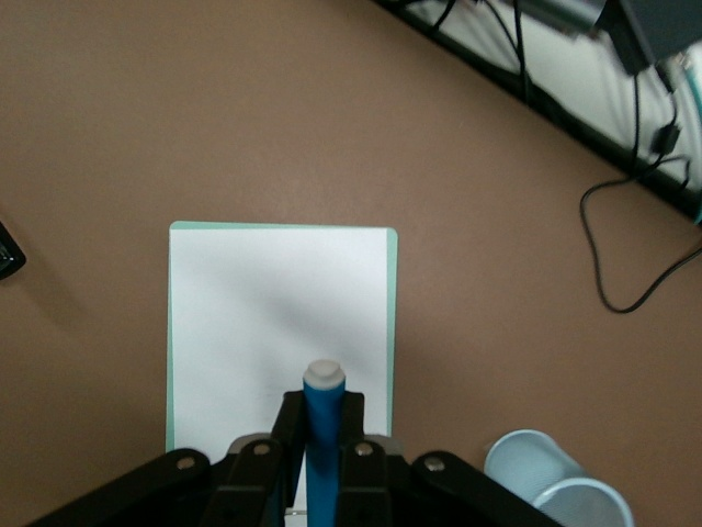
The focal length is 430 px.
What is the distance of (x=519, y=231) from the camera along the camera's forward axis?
427mm

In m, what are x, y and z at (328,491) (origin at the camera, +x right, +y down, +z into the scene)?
(-0.009, 0.082, 0.154)

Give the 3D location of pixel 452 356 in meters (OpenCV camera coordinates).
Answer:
(0.099, 0.091, 0.427)

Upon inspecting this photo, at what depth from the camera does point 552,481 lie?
0.341 metres

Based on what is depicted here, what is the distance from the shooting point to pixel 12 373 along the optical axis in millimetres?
409

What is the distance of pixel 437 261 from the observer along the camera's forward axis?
0.424 m

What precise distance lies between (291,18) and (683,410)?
22.23 inches

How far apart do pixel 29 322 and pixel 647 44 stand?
654 millimetres

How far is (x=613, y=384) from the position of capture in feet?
1.423

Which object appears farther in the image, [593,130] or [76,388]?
[593,130]

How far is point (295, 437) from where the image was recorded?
13.5 cm

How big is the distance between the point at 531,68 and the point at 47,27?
18.76 inches

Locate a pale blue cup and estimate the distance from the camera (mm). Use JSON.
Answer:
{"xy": [554, 484], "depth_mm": 335}

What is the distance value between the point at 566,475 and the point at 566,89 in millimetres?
368

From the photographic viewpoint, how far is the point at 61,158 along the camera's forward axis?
0.406 meters

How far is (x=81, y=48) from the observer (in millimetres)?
405
